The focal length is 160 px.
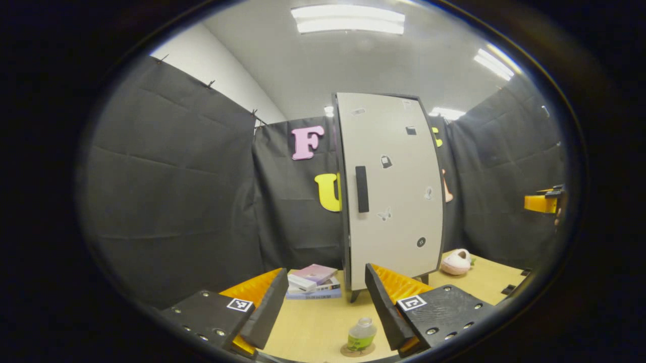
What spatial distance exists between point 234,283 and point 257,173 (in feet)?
3.200

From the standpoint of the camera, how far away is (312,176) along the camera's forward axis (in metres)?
1.243

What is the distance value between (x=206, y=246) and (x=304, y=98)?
10.346ft

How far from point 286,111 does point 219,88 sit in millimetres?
2103

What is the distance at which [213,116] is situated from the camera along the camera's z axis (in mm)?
831

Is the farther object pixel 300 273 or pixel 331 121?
pixel 331 121

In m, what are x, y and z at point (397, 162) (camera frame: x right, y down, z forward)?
(0.252, -0.080, 0.493)

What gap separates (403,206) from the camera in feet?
1.531

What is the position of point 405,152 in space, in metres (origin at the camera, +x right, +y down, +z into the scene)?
(0.286, -0.121, 0.498)

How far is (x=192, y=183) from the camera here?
66.4cm

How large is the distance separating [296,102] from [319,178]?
2.567 meters

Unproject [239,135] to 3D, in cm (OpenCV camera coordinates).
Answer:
(-67.3, -43.6, 113.5)

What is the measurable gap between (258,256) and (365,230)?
37.77 inches

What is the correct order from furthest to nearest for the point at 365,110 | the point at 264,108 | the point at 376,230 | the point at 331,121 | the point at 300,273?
the point at 264,108, the point at 331,121, the point at 300,273, the point at 365,110, the point at 376,230

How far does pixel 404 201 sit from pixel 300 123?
4.304ft

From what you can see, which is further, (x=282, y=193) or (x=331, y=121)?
(x=331, y=121)

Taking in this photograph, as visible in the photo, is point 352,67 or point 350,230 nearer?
point 350,230

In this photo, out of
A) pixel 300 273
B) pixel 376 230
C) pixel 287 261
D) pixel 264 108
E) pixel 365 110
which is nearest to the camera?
pixel 376 230

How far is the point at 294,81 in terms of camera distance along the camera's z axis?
2.244m

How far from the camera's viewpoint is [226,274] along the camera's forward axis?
71.2cm

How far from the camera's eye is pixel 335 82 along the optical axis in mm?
2315

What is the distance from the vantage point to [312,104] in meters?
3.036

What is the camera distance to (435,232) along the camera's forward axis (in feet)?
1.453
